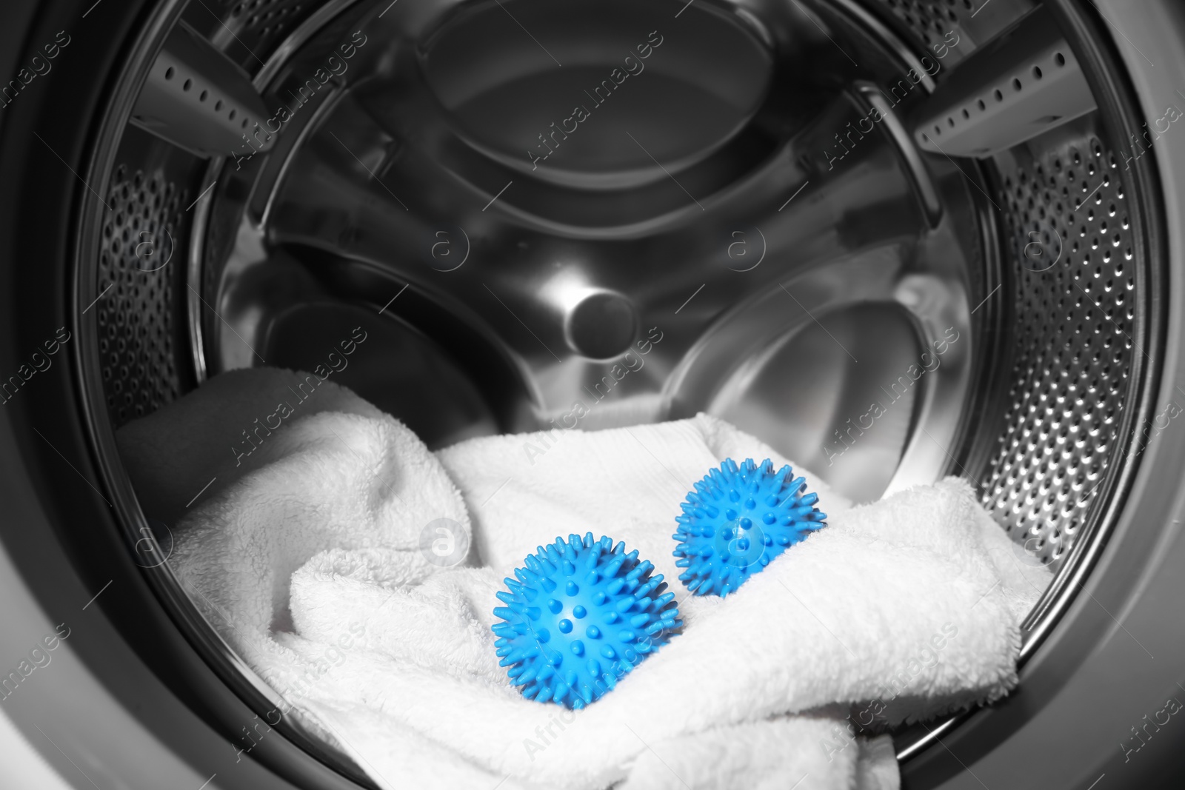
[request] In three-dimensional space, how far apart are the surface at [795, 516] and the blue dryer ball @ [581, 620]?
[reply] roughly 9.8 cm
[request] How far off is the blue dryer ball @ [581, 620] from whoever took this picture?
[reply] Close to 42.2 cm.
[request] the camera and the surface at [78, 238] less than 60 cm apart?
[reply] Yes.
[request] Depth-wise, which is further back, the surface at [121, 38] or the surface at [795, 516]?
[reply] It's the surface at [795, 516].
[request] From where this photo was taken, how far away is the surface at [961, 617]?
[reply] The depth is 39.3 cm.
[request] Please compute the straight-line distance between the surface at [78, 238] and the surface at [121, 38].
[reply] I get 6.2 cm.
